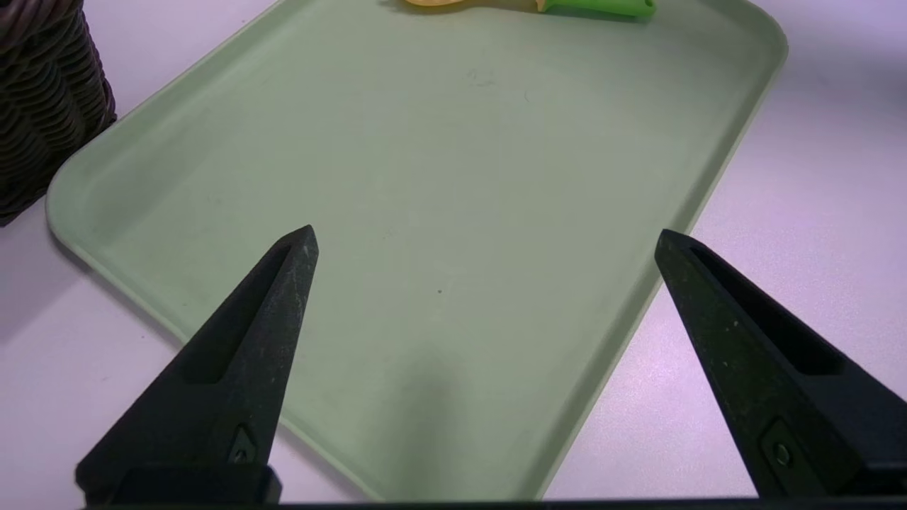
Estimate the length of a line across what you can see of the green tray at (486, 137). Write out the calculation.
Physical size ≈ 27.4 cm
Opposite edges: (208, 56), (649, 299)
Size in the image = sqrt((649 - 208)^2 + (299 - 56)^2) = 504 px
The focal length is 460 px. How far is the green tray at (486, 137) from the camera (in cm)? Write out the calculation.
Depth = focal length * physical size / size in the image = 460 * 27.4 / 504 = 25.0 cm
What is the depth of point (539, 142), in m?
0.264
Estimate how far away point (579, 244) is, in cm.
24.2
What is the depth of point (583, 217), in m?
0.248
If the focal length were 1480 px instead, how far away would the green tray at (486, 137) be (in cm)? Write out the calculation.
Depth = focal length * physical size / size in the image = 1480 * 27.4 / 504 = 80.5 cm
